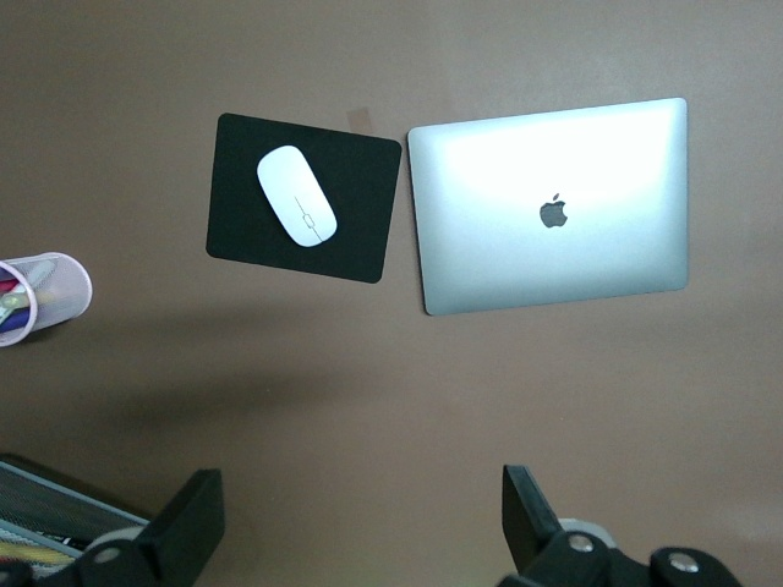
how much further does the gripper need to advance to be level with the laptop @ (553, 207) about 0.379 meters
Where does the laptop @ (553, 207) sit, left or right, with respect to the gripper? right
